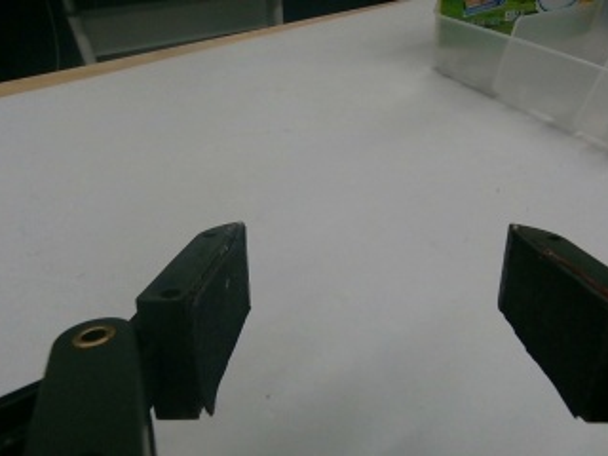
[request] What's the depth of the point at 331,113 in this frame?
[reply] About 32.8 centimeters.
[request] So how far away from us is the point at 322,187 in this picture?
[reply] About 25.8 centimeters.
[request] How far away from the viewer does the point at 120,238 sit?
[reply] About 22.9 centimeters.
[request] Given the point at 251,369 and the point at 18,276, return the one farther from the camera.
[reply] The point at 18,276.
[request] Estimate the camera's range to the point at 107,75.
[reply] About 38.2 centimeters.
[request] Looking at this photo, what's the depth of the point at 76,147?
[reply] About 29.5 centimeters.
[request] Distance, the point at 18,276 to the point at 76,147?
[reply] About 11.7 centimeters.
